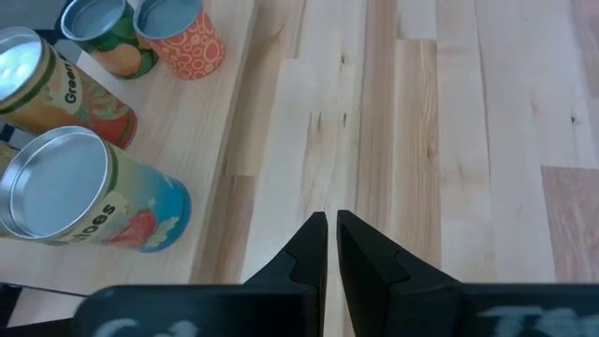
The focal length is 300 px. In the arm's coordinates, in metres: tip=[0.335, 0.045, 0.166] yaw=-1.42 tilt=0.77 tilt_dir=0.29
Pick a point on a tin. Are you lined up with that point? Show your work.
Tin: pixel (84, 196)
Going straight down, the gripper lands at: (341, 271)
Gap right in the picture ≈ -0.142 m
Gap up in the picture ≈ 0.031 m
Picture right, in the arm's axes = (cos(yaw), sin(yaw)) = (cos(-1.42), sin(-1.42)) = (0.150, -0.989)
Picture up, in the arm's axes = (-sin(yaw), cos(yaw)) = (0.989, 0.150)
Move = gap right · picture right + gap up · picture up = -0.142 · (0.150, -0.989) + 0.031 · (0.989, 0.150) = (0.009, 0.145) m
New position = tip + move = (0.335, 0.045) + (0.009, 0.145) = (0.344, 0.190) m
Length of the move = √(0.009² + 0.145²) = 0.145 m
Lined up (within 0.02 m)? 0.145 ≥ 0.02, so no
